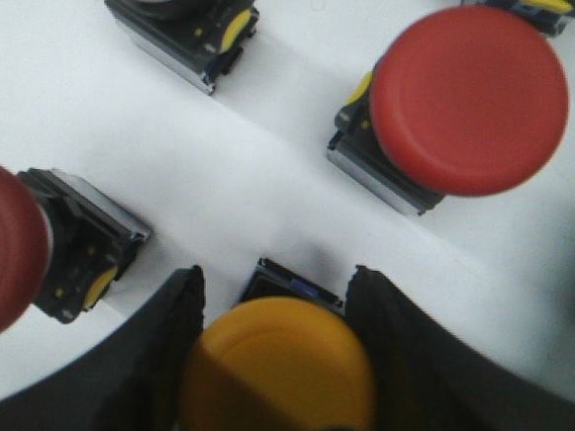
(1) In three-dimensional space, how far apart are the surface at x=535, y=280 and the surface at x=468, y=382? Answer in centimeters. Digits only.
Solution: 11.0
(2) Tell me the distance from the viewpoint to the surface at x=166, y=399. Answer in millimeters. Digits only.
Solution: 94
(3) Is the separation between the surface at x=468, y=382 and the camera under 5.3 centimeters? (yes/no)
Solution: No.
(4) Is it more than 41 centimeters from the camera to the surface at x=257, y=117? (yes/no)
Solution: No.
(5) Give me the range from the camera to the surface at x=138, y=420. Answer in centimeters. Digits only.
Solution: 7.7
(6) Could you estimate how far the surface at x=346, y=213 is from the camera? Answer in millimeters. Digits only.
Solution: 169
